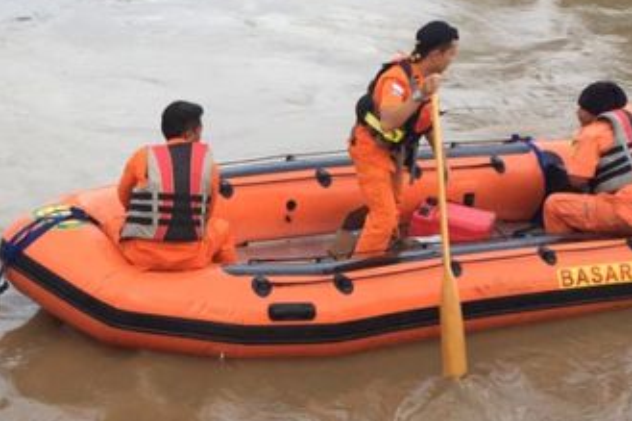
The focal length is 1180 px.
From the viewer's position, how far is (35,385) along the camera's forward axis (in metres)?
4.43

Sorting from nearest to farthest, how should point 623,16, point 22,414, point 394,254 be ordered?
point 22,414, point 394,254, point 623,16

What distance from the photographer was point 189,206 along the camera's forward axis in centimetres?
463

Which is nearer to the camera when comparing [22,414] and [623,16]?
[22,414]

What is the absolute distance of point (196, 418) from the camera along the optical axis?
4.32 metres

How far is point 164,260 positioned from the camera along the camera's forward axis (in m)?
4.71

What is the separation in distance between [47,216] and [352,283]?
1287 mm

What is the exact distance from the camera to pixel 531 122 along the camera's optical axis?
760cm

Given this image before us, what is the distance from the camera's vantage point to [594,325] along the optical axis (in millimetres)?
5236

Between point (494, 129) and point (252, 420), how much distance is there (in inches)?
143

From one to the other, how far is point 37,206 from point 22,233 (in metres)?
1.21

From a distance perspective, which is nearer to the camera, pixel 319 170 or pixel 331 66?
pixel 319 170

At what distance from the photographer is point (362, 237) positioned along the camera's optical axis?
17.4 ft

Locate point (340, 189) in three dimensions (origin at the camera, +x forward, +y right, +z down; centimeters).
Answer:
(567, 12, -10)

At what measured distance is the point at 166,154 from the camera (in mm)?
4582

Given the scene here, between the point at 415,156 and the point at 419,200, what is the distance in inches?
16.5

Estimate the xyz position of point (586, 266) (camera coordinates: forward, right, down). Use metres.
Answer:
(5.19, 1.17, 0.24)

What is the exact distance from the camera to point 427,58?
506cm

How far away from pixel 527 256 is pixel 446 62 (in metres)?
0.91

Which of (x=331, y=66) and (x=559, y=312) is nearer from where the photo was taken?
(x=559, y=312)

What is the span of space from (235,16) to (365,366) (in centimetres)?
516

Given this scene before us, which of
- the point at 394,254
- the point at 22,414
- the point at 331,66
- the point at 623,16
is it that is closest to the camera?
the point at 22,414

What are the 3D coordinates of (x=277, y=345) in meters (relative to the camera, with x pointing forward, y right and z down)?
(4.66, -0.15, 0.53)
